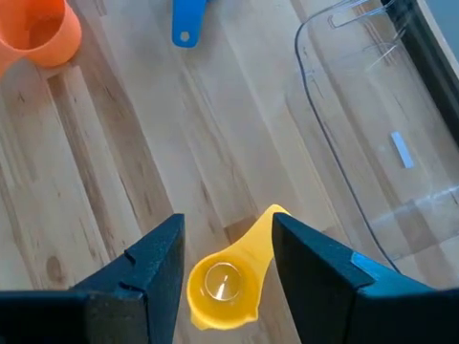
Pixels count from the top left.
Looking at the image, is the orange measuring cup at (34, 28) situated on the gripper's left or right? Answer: left
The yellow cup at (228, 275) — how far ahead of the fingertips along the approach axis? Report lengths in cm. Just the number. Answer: 17.8
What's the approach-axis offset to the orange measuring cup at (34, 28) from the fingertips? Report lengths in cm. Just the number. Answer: 32.8
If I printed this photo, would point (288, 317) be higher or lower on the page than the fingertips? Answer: lower
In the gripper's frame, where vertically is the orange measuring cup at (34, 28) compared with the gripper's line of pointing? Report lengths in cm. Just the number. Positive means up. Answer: 9.1
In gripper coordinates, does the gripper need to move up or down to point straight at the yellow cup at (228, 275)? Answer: down
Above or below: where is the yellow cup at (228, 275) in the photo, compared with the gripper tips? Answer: below
